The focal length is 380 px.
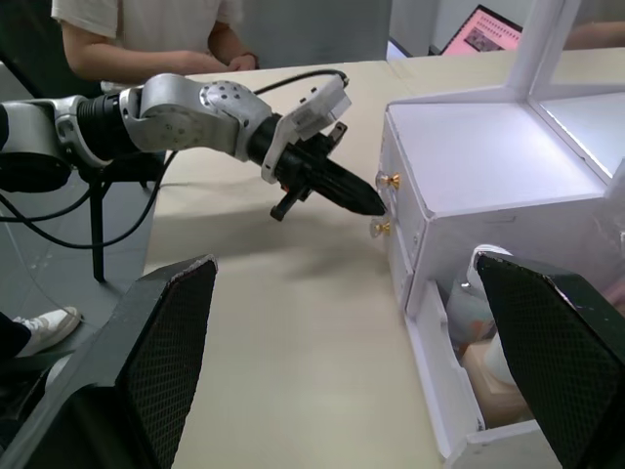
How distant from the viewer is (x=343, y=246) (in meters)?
0.379

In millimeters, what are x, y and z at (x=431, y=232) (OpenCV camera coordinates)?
(72, 1, 236)

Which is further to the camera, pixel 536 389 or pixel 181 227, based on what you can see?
pixel 181 227

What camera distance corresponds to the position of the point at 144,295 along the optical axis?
72 mm

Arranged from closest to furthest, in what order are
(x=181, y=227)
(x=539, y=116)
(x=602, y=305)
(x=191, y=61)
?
(x=602, y=305) → (x=539, y=116) → (x=181, y=227) → (x=191, y=61)

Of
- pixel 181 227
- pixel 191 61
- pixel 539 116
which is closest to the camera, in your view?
pixel 539 116

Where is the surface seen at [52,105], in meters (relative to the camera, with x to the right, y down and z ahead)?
(-0.237, -0.114, 0.344)

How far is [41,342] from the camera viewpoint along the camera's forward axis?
3.431ft

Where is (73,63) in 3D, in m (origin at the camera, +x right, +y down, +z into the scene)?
(-0.532, -0.369, 0.842)

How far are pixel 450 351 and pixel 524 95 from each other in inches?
10.00

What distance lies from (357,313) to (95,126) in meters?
0.284

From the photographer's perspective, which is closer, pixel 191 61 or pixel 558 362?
pixel 558 362

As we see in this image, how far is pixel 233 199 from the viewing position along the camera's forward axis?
1.449 feet

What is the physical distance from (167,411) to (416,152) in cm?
26.1

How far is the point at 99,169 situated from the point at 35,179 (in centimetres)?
5.2

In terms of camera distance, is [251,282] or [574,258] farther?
[251,282]

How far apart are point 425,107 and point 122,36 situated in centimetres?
83.5

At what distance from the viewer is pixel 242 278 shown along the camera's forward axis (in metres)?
0.358

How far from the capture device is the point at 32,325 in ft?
3.419

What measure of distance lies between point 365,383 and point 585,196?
189 mm

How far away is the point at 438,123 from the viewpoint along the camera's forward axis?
322 millimetres

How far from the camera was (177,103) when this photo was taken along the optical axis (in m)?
0.325

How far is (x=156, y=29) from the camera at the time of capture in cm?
89.1
